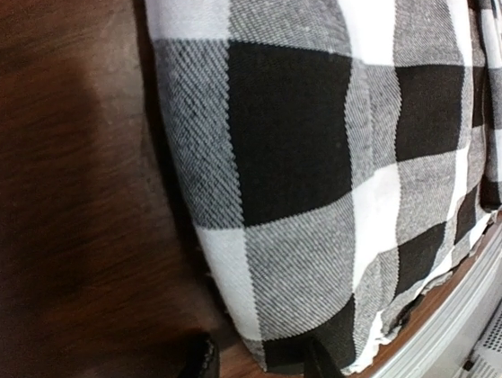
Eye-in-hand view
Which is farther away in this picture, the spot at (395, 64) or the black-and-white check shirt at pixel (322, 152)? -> the spot at (395, 64)
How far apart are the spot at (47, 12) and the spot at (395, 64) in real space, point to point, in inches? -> 4.3 in
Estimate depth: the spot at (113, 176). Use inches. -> 2.5 in
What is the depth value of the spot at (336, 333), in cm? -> 9.4 cm
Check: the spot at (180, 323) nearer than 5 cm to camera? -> no
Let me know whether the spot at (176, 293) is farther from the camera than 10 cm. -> no
